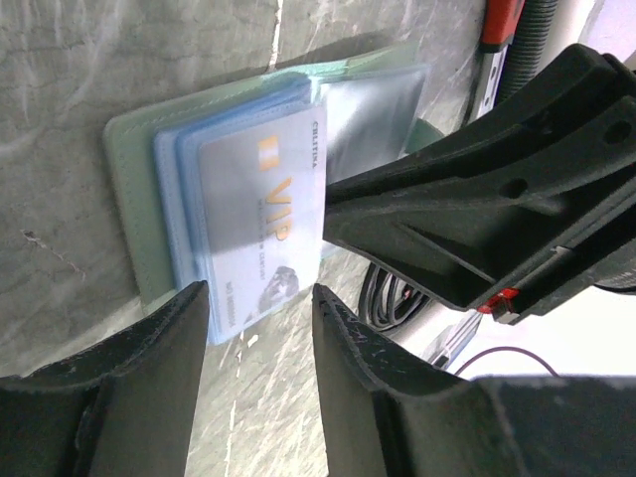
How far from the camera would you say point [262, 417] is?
262 millimeters
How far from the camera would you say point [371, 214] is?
179 millimeters
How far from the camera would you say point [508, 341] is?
823 millimeters
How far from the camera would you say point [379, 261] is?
197 millimeters
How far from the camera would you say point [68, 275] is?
119 millimeters
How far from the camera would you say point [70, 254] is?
117 millimeters
